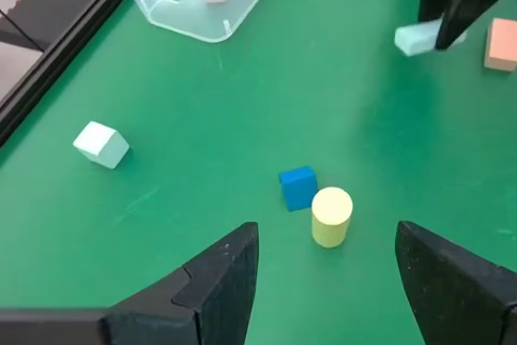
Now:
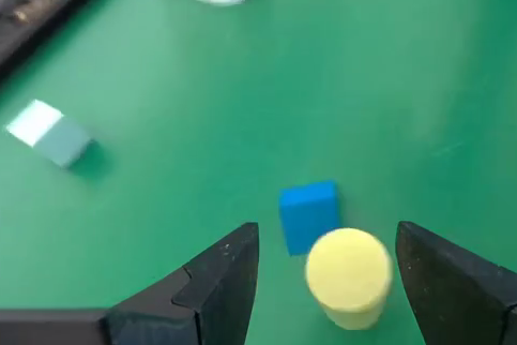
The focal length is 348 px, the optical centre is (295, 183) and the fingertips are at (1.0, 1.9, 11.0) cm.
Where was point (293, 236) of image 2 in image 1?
[292, 199]
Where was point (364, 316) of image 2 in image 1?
[338, 235]
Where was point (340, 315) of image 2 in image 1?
[324, 238]
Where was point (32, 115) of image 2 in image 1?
[91, 132]
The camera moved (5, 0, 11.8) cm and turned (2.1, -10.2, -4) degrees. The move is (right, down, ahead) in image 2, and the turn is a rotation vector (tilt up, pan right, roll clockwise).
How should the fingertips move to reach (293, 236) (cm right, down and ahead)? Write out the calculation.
Match in image 1: (292, 199)
Lens distortion: small
Without the rotation = (292, 199) rotated by (-2.1, 10.2, 4) degrees = (353, 214)
Parallax in x = 353 - 293 = 60 px
Pixels from centre = 353 - 295 = 58 px
Depth = (focal length × move right - pixels from centre × move ahead) / parallax = (348 × 5 - 58 × 11.8) / 60 = (1740 - 684.4) / 60 = 1055.6 / 60 = 17.6 cm
Right of the camera = (x - centre x) × depth / focal length = (293 - 295) × 17.6 / 348 = -0.1 cm
Down from the camera = (y - centre y) × depth / focal length = (236 - 183) × 17.6 / 348 = 2.7 cm
From the fingertips = (right, down, depth) - fingertips = (-0.1, 2.7, 17.6) - (1.0, 1.9, 11.0) = (-1.1, 0.8, 6.6) cm
Between the fingers? no
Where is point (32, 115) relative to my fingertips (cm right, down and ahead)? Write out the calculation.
Match in image 1: (91, 132)
Lens distortion: small
Without the rotation = (91, 132) rotated by (-2.1, 10.2, 4) degrees = (171, 138)
Parallax in x = 171 - 32 = 139 px
Pixels from centre = 171 - 295 = -124 px
Depth = (focal length × move right - pixels from centre × move ahead) / parallax = (348 × 5 - (-124) × 11.8) / 139 = (1740 - (-1463.2)) / 139 = 3203.2 / 139 = 23.0 cm
Right of the camera ≈ -17.6 cm
Down from the camera ≈ -4.6 cm
From the fingertips = (right, down, depth) - fingertips = (-17.6, -4.6, 23.0) - (1.0, 1.9, 11.0) = (-18.6, -6.5, 12.0) cm
Between the fingers? no
